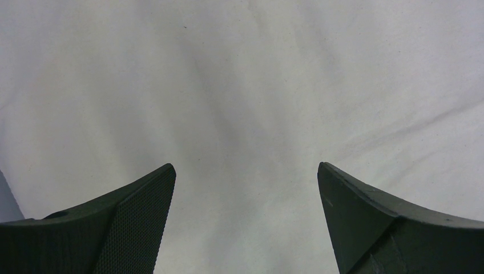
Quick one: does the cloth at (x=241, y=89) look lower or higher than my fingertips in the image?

higher

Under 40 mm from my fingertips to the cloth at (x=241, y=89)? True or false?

false

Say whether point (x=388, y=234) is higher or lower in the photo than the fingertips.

lower

